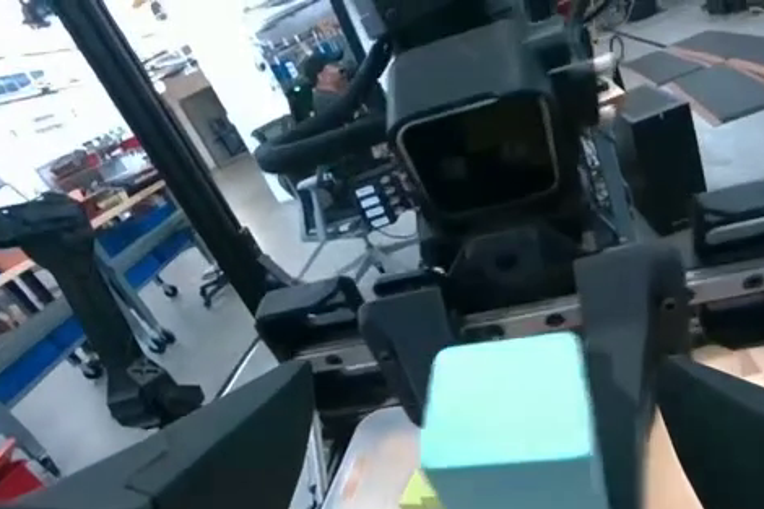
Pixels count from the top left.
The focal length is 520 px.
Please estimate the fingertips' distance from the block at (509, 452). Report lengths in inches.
0.9 in
